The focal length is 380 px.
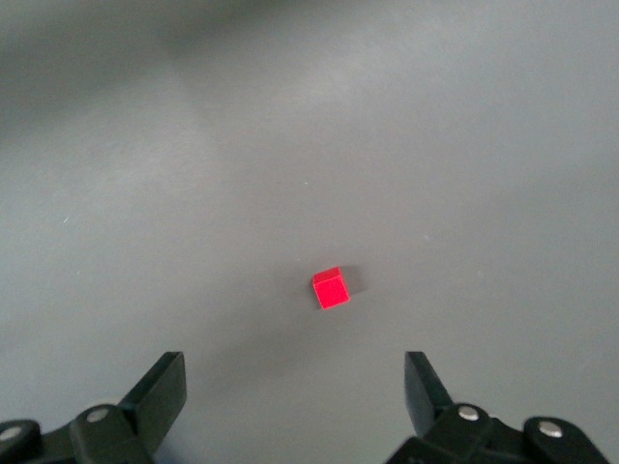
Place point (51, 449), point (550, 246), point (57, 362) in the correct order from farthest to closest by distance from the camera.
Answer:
point (57, 362) > point (550, 246) > point (51, 449)

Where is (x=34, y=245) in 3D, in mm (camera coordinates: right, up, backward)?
(-356, -15, -475)

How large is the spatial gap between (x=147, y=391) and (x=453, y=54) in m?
0.455

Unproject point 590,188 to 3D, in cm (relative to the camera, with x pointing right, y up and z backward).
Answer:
(34.7, 5.7, -46.2)

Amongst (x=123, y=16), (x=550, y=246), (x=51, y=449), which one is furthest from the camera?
(x=550, y=246)

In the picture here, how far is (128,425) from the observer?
103 mm

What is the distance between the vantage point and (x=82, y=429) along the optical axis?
0.328 feet

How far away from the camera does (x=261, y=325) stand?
1.649 ft

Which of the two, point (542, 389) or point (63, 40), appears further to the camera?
point (542, 389)

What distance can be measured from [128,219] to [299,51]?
29.3cm

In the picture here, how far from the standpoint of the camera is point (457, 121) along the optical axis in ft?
1.458

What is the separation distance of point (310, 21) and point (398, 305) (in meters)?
0.367

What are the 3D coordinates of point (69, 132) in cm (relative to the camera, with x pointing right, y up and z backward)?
(-29.2, 12.1, -44.6)

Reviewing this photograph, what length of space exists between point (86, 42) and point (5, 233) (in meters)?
0.260

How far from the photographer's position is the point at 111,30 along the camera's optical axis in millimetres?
422

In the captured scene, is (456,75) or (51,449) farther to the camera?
(456,75)

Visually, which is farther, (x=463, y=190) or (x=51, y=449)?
(x=463, y=190)

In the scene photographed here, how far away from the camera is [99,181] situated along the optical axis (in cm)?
45.9

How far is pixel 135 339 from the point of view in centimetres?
50.4

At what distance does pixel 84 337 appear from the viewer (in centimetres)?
50.3

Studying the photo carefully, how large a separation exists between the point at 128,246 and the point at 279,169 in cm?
21.8

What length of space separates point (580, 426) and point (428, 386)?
1.901 feet

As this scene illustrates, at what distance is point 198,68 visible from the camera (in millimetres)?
431
